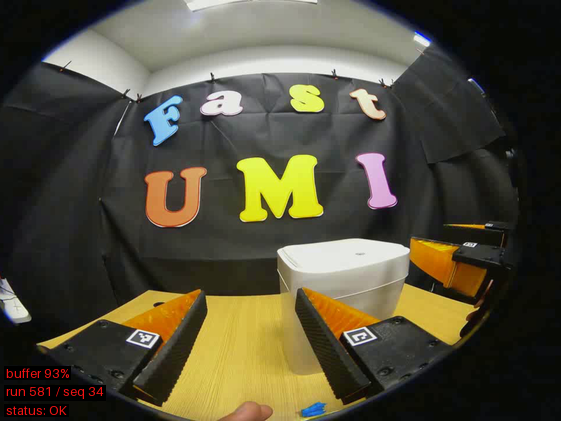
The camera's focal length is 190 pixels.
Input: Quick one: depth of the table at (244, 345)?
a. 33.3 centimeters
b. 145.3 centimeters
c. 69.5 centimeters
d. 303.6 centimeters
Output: a
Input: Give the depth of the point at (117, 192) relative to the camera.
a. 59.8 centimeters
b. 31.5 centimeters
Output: a
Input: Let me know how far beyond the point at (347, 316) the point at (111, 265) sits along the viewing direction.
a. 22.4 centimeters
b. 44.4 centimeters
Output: b
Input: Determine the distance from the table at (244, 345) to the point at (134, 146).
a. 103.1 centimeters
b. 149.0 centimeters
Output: a
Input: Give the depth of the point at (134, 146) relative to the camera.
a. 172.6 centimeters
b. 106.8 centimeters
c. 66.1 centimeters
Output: c
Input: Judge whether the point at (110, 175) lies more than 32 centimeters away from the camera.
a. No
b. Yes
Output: b
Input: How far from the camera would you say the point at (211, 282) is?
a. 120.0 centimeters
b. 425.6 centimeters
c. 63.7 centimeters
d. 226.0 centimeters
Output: c
